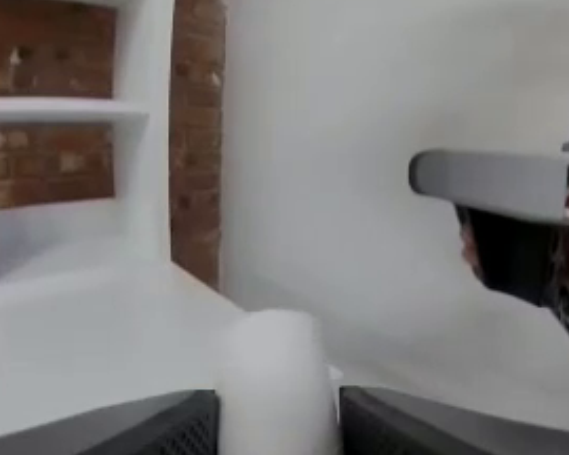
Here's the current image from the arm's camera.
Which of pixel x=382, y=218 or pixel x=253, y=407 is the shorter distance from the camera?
pixel x=253, y=407
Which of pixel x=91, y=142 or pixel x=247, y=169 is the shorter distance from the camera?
pixel x=91, y=142
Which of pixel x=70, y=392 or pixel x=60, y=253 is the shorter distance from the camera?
pixel x=70, y=392
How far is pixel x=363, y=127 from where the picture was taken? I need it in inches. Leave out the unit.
23.5
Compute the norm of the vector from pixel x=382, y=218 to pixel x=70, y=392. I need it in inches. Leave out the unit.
21.7
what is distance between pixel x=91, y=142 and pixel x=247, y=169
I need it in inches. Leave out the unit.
15.9
